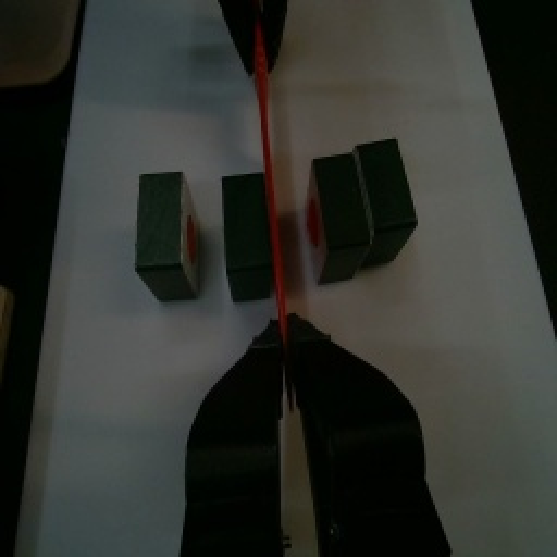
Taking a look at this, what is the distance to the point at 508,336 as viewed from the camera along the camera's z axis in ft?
0.558

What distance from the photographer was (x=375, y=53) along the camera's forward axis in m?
0.221

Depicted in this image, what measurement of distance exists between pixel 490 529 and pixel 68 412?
0.198m

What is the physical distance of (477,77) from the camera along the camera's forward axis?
0.216m

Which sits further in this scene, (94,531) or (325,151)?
(325,151)

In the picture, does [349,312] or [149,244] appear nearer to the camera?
[149,244]

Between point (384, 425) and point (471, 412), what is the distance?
114mm

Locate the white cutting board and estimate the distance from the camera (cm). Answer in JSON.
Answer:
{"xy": [468, 196], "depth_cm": 19.2}

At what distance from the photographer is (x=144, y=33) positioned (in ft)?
0.737

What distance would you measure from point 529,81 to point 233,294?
0.219 meters

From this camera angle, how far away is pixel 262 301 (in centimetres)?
17.4

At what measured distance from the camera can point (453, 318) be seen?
17.2 cm

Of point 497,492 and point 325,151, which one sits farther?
point 325,151

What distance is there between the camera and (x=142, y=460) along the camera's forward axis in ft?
0.503

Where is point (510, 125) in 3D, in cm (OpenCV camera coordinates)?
(14.4, -7.3, 20.7)

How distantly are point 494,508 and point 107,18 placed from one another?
1.023 ft

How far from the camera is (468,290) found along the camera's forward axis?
177 millimetres

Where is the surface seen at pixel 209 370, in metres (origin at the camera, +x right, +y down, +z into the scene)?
(-0.034, 0.033, 0.164)

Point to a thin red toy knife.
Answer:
[268,153]
